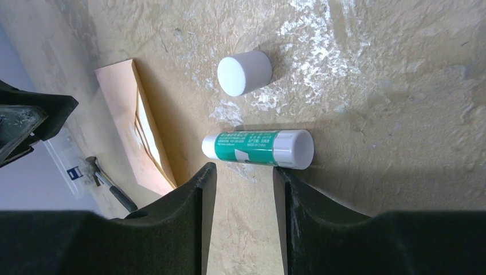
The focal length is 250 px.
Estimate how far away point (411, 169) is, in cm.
10.1
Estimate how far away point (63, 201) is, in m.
0.740
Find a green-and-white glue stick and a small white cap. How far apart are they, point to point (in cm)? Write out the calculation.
Green-and-white glue stick: pixel (275, 148), depth ~ 12.3 cm
Small white cap: pixel (294, 141), depth ~ 11.9 cm
Difference in the image plane ~ 0.9 cm
Depth difference = 12.3 - 11.9 = 0.4 cm
Distance = sqrt(difference in the image plane**2 + depth difference**2) = sqrt(0.9**2 + 0.4**2) = 1.0 cm
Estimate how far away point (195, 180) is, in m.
0.126
